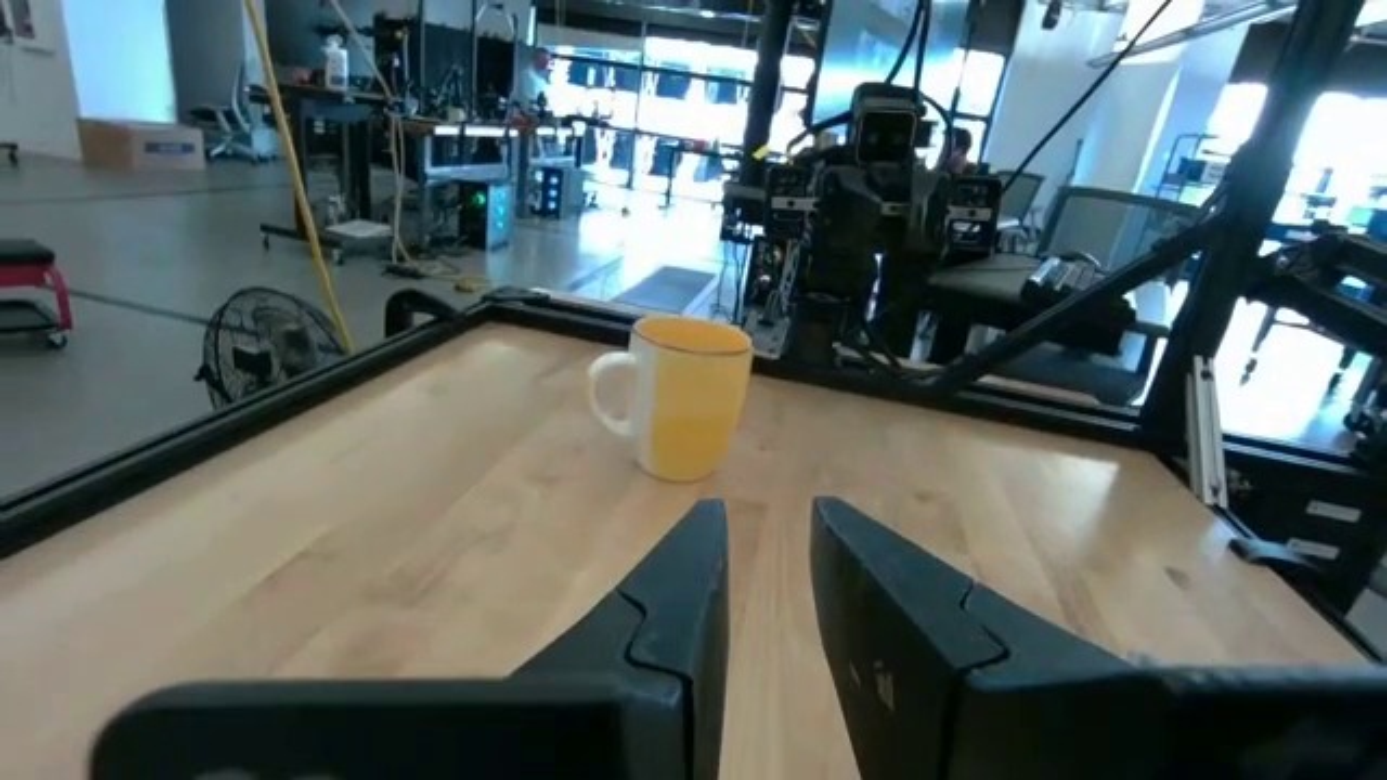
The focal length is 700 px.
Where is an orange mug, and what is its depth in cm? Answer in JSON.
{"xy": [685, 358], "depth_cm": 46.0}
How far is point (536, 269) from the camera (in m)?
4.407
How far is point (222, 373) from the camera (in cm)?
179.1
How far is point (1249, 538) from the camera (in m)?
0.539
